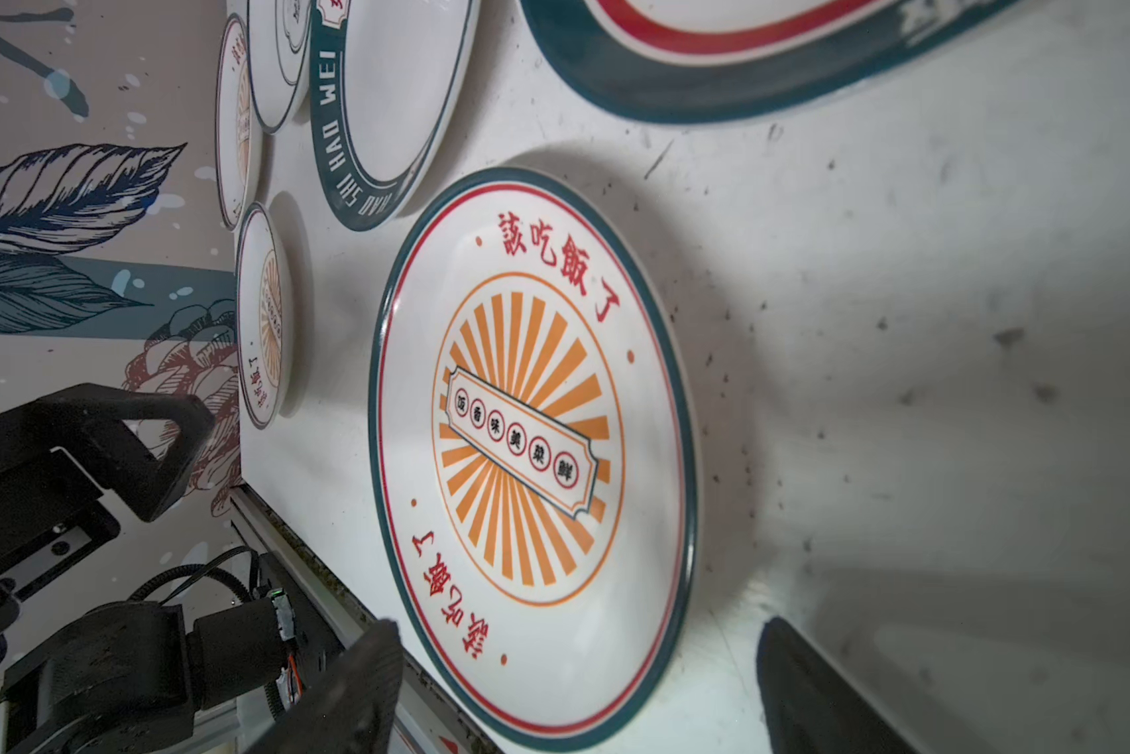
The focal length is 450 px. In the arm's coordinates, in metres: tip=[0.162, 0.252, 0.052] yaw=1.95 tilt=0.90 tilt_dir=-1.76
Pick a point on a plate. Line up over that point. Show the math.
Plate: at (532, 442)
Going straight down, the gripper lands at: (653, 596)
Gap right in the picture: about -0.056 m
Gap up in the picture: about 0.030 m
Picture right, in the arm's axes = (cos(yaw), sin(yaw)) = (cos(1.95), sin(1.95)) = (-0.370, 0.929)
Picture up, in the arm's axes = (-sin(yaw), cos(yaw)) = (-0.929, -0.370)
Move = gap right * picture right + gap up * picture up = -0.056 * (-0.370, 0.929) + 0.030 * (-0.929, -0.370) = (-0.007, -0.063) m
New position = tip + move = (0.162, 0.252) + (-0.007, -0.063) = (0.155, 0.189) m
Distance to move = sqrt((-0.007)^2 + (-0.063)^2) = 0.063 m
Lined up before moving (within 0.02 m)? 0.063 >= 0.02, so no
